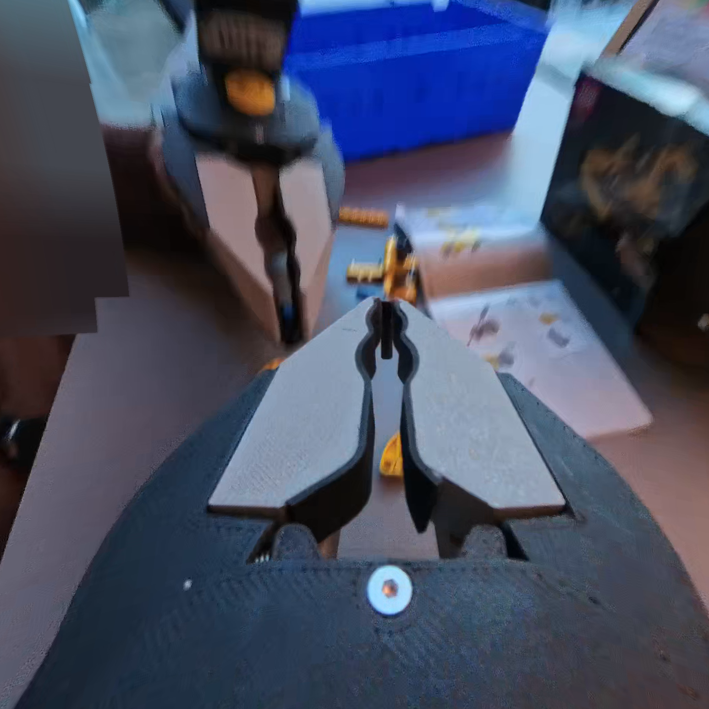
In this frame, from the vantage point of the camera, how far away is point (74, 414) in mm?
243

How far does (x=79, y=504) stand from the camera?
0.687 feet

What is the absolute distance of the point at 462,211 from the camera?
0.304 metres

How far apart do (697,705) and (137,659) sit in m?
0.064

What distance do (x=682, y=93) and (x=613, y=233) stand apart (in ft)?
0.261

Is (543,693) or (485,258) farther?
(485,258)

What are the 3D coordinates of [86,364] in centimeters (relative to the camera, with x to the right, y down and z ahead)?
(-17.5, 0.5, 26.5)

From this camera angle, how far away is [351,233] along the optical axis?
0.326 metres

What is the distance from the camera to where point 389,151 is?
1.331 ft

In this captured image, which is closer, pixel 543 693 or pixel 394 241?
pixel 543 693

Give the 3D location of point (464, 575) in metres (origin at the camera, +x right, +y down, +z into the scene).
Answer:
(0.016, 0.030, 0.052)

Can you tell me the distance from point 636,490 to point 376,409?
14.1 cm

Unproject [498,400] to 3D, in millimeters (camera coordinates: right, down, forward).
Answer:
(35, 11, 85)

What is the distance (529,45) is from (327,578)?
0.491 metres

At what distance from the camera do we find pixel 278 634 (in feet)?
0.159

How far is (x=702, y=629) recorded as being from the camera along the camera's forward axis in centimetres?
4.7

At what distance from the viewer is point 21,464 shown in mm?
244

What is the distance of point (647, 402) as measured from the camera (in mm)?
203

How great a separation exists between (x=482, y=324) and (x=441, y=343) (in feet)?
0.509

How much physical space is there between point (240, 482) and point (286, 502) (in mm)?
10
